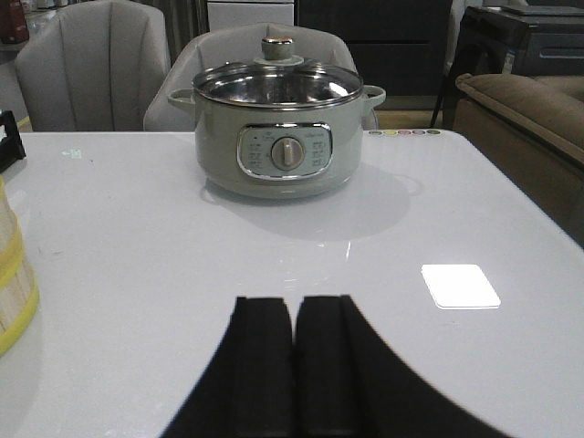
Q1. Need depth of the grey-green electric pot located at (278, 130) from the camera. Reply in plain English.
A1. The estimated depth of the grey-green electric pot located at (278, 130) from the camera is 21.3 in.

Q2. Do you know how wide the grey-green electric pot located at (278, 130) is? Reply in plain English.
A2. In reality, the grey-green electric pot located at (278, 130) is 10.0 in wide.

